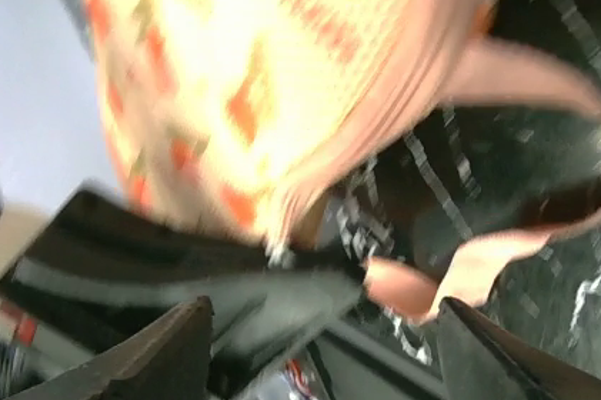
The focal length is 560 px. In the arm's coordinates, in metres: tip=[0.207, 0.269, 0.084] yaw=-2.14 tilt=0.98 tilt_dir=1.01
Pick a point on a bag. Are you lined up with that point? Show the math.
Bag: pixel (251, 35)
Going straight down, the gripper lands at: (515, 198)
Gap right in the picture ≈ -0.045 m
Gap up in the picture ≈ 0.055 m
Picture right, in the arm's axes = (cos(yaw), sin(yaw)) = (cos(-2.14), sin(-2.14)) = (-0.539, -0.842)
Picture up, in the arm's axes = (-sin(yaw), cos(yaw)) = (0.842, -0.539)
Move = gap right × picture right + gap up × picture up = -0.045 × (-0.539, -0.842) + 0.055 × (0.842, -0.539) = (0.071, 0.008) m
Goal = tip + move = (0.207, 0.269) + (0.071, 0.008) = (0.278, 0.277) m
Length of the move = √(0.071² + 0.008²) = 0.071 m
Lined up (within 0.02 m)? 0.071 ≥ 0.02, so no
